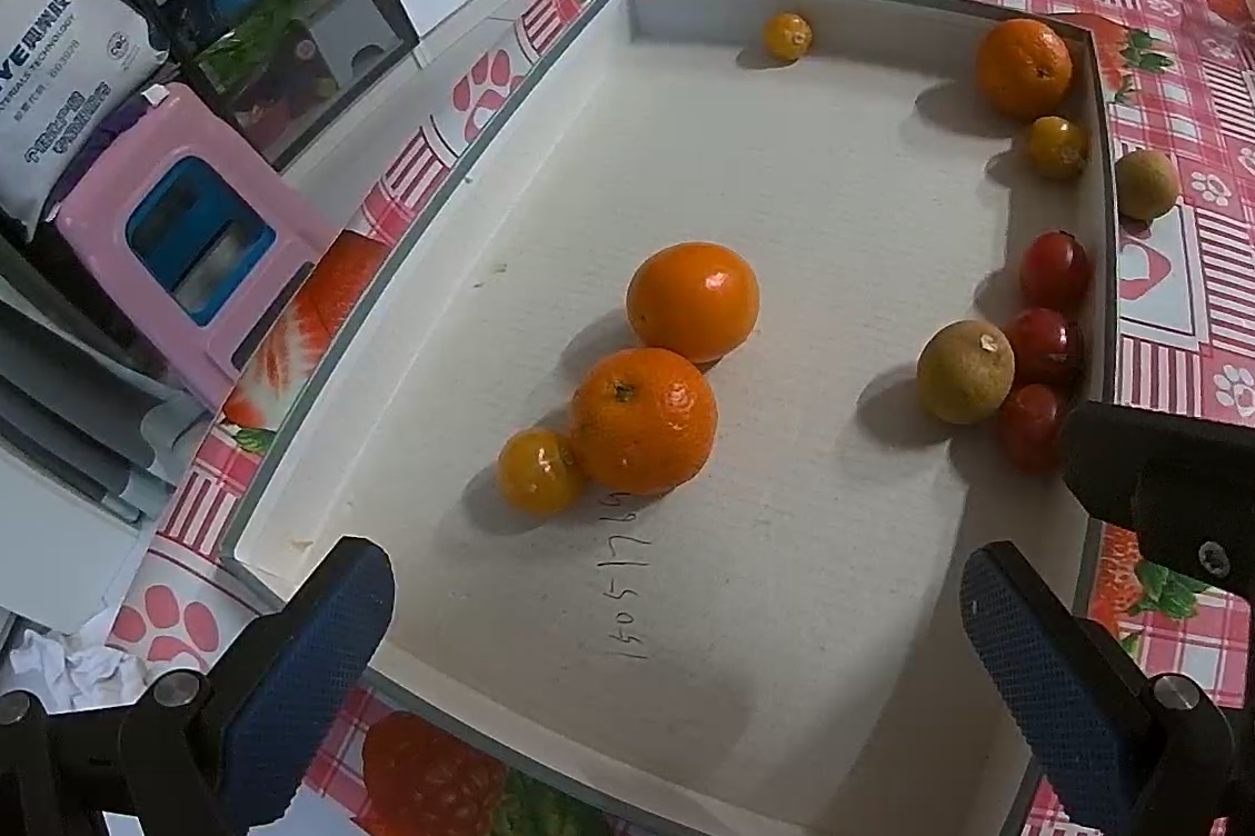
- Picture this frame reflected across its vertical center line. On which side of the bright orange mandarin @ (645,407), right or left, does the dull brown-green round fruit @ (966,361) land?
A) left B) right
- A)
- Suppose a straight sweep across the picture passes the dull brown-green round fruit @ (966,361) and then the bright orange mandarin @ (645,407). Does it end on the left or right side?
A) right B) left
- B)
